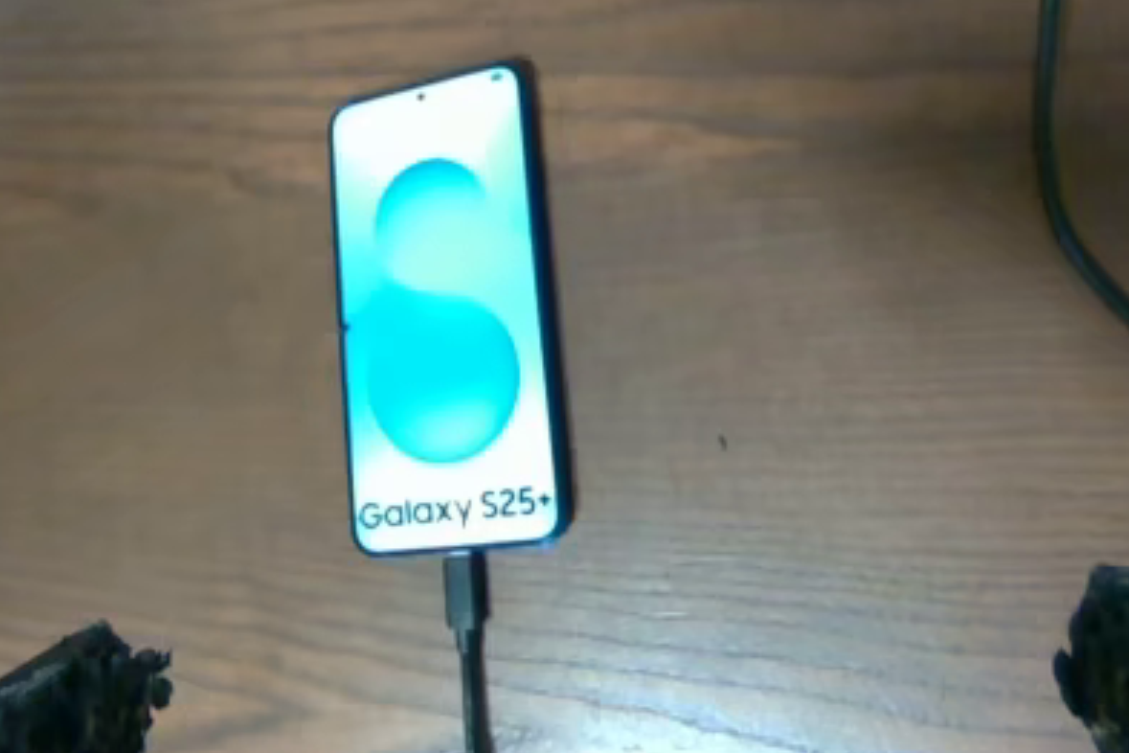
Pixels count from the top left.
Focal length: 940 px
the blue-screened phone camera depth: 29.6 centimeters
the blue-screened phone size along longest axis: 15.5 centimeters
